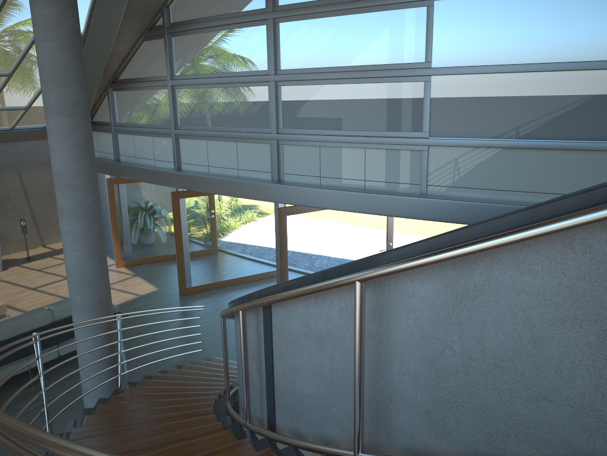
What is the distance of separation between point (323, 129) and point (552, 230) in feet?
21.6

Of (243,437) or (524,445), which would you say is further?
(243,437)

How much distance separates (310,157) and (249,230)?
2.81 m

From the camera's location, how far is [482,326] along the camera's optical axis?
165 centimetres

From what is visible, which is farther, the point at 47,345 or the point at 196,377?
the point at 47,345

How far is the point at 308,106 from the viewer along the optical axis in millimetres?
7803

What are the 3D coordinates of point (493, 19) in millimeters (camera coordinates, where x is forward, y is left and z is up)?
(6198, -2240, 2450)

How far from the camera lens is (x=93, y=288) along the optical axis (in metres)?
5.02

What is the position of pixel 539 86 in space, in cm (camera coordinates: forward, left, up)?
(613, -275, 165)

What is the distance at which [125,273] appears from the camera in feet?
36.6

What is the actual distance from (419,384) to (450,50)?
5579mm

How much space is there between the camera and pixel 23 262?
12.1 meters

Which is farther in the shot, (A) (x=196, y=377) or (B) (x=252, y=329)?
(A) (x=196, y=377)

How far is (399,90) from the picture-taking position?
6979 mm

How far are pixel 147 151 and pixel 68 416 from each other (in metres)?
5.85

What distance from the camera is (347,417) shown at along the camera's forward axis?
225 cm

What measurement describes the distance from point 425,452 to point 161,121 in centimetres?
921

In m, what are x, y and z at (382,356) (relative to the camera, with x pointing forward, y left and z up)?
(2.00, -0.30, -0.49)

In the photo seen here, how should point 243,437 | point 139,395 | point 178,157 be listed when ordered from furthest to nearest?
point 178,157 > point 139,395 > point 243,437

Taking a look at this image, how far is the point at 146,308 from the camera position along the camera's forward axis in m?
9.29

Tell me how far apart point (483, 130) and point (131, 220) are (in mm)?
7812

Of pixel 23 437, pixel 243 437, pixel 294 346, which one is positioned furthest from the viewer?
pixel 243 437

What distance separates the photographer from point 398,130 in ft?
23.3
